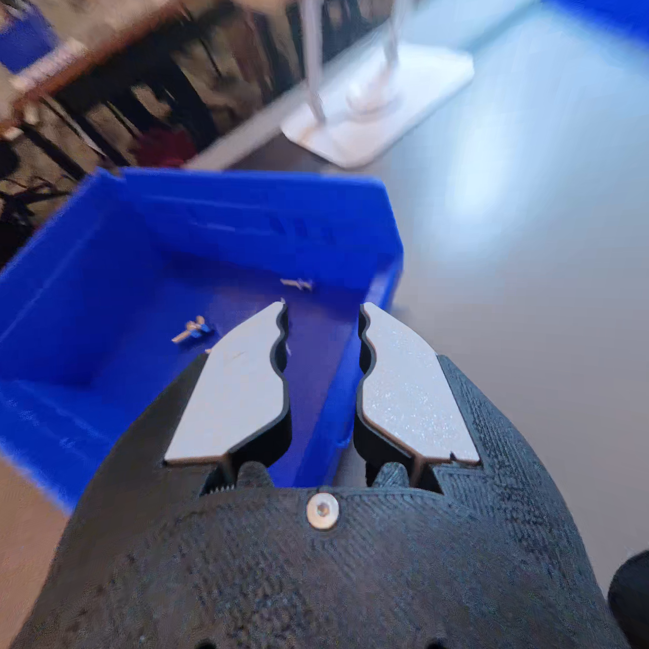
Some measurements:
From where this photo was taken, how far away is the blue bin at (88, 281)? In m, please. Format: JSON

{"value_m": 0.270}

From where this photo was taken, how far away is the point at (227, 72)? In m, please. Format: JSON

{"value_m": 2.226}

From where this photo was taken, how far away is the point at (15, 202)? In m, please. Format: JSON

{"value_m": 1.892}

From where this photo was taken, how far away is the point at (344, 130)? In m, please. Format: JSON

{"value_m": 0.358}

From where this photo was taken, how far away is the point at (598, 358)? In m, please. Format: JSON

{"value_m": 0.186}

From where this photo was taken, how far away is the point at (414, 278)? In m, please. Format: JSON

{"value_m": 0.246}

